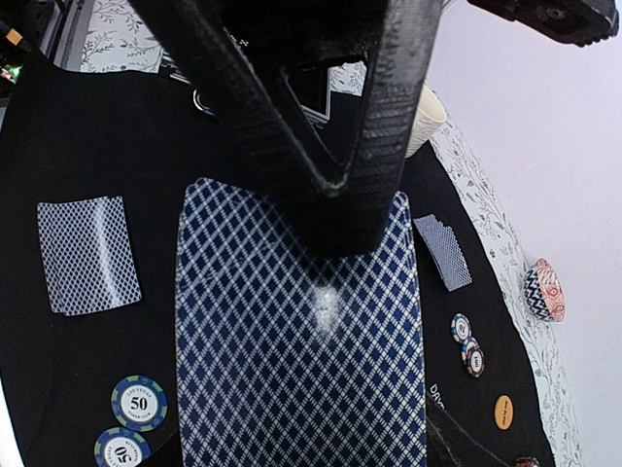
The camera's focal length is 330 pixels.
The camera is separated from pixel (183,232) by seventy-two millimetres.
Pixel (381,366) and pixel (63,121) differ in depth, and the closer of them is pixel (381,366).
The real-world distance between pixel (381,366) and pixel (65,20) is approximately five hundred three millimetres.
Between pixel (79,238) and pixel (65,20), the nearer to the camera turns out to be pixel (79,238).
Looking at pixel (157,258) and pixel (301,382), the camera sits closer to pixel (301,382).
